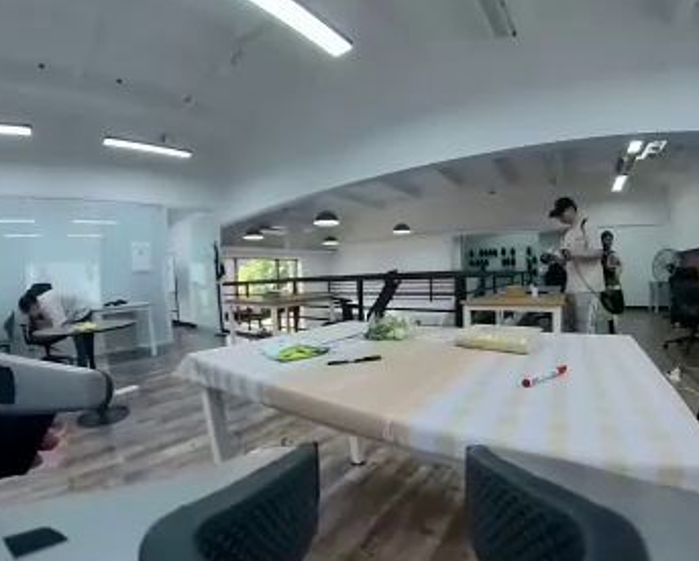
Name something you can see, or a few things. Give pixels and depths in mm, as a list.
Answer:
- pouch (502, 341): 789 mm
- red-capped pen (547, 376): 536 mm

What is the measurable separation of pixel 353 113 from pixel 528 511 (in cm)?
439.9

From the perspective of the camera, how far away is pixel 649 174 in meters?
3.977

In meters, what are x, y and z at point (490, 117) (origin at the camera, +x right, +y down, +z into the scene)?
(1.408, -1.706, 2.775)

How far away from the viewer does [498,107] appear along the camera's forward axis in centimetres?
271.4

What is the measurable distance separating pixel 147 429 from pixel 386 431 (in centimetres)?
241.8

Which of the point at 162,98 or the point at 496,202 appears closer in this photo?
the point at 162,98

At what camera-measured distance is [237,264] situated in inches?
229.45

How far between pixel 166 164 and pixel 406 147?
4.190 meters

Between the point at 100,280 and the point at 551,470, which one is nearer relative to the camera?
the point at 551,470

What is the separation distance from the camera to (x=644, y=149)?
10.463ft

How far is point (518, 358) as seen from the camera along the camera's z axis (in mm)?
711

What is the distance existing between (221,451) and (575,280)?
2.945 m

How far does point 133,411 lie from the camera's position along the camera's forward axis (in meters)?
2.329

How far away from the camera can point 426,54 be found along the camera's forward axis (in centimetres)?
312.1

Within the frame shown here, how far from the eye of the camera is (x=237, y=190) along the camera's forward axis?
556.4 cm

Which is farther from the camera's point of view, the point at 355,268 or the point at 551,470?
the point at 355,268

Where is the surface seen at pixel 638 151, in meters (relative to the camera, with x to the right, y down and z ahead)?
(4.312, -2.046, 3.321)
